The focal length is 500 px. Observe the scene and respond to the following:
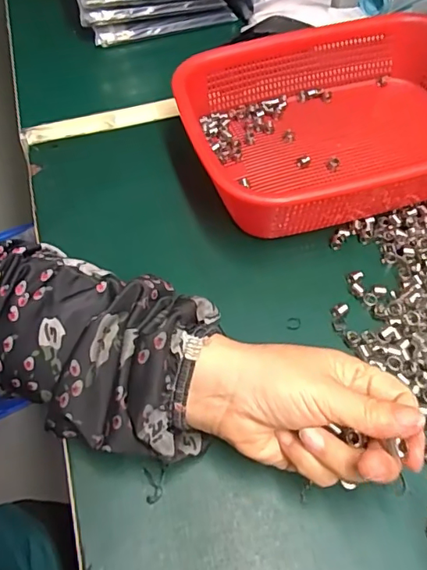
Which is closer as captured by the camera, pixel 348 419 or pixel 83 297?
pixel 348 419

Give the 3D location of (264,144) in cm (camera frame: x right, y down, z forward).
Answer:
(4.9, -14.0, 47.2)

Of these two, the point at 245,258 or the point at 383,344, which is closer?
the point at 383,344

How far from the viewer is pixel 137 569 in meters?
0.299

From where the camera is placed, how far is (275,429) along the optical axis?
0.296 m

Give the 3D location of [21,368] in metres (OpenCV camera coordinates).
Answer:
(-0.118, 0.047, 0.317)

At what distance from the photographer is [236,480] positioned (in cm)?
32.4

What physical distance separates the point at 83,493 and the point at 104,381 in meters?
0.066

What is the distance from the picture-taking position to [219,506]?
0.316 metres

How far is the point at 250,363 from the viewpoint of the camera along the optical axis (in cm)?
28.9

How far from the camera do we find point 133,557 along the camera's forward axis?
0.302 meters

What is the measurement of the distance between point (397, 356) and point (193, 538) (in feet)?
0.562

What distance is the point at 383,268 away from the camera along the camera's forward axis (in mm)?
408

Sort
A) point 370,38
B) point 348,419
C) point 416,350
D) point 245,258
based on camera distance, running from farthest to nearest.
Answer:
point 370,38
point 245,258
point 416,350
point 348,419

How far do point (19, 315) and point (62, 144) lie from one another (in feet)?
0.801

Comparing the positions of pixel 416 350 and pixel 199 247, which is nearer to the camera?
pixel 416 350

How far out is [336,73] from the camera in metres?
0.512

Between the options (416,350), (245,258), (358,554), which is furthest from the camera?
(245,258)

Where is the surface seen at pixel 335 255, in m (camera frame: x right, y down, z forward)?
(0.099, -0.028, 0.417)

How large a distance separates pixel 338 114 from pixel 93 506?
15.84 inches

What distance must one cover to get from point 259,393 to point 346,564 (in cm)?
10.5

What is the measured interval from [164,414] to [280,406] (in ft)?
0.215

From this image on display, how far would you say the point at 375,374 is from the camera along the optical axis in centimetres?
29.9
